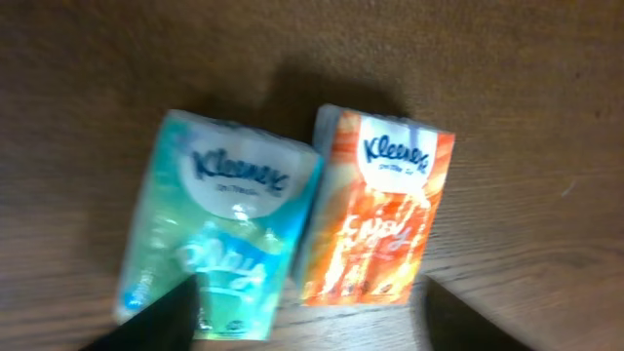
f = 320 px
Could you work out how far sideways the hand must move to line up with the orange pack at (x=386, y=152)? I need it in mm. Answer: 26 mm to the right.
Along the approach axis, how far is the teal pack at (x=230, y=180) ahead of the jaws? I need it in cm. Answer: 1 cm.
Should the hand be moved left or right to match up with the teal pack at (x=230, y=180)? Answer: Left.
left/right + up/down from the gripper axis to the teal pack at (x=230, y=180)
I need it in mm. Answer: 22 mm to the left / 32 mm up.
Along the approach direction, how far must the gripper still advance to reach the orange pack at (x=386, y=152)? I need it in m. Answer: 0.03 m.
